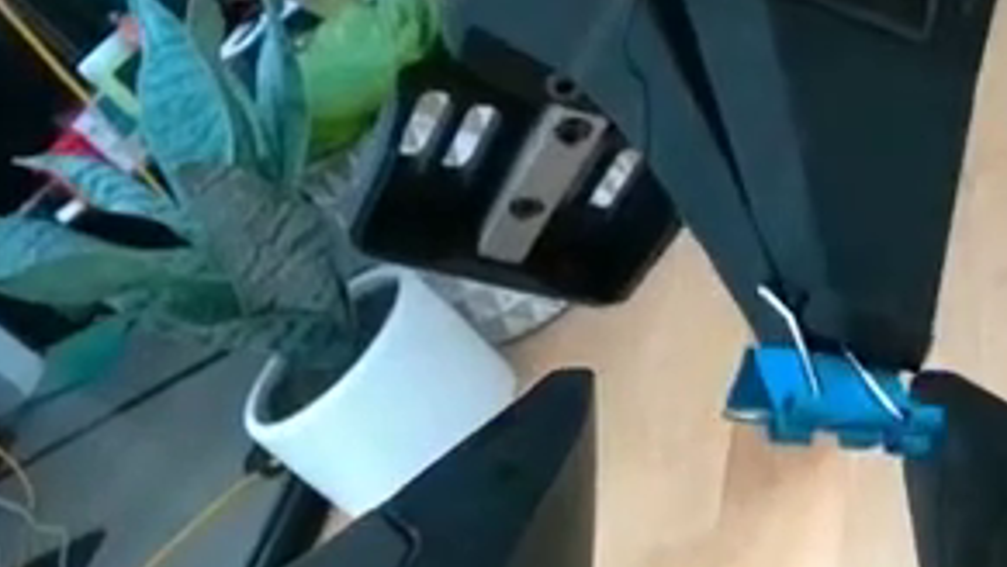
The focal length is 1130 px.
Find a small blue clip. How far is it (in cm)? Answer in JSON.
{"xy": [842, 406], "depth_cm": 9.8}
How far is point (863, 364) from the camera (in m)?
0.102
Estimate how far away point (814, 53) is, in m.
0.112
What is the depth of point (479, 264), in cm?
20.8
